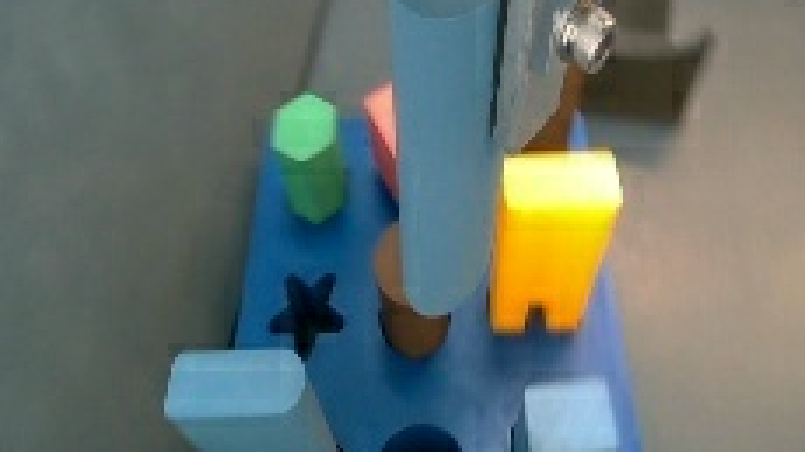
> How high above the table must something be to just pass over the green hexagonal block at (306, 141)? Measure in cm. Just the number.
10.0
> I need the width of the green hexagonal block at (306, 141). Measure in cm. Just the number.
3.6
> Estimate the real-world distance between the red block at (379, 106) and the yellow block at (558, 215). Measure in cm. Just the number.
13.5
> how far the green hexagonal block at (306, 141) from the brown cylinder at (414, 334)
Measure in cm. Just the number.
10.7
